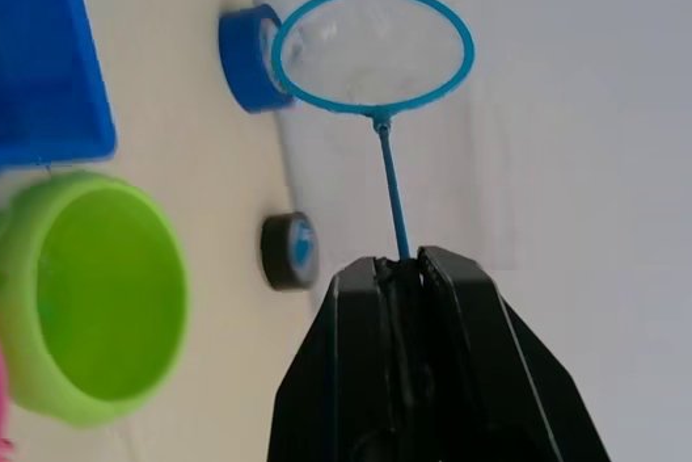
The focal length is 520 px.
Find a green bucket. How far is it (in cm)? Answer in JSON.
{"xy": [70, 302], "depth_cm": 25.0}
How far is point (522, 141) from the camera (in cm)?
57.6
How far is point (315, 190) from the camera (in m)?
0.628
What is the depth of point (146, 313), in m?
0.260
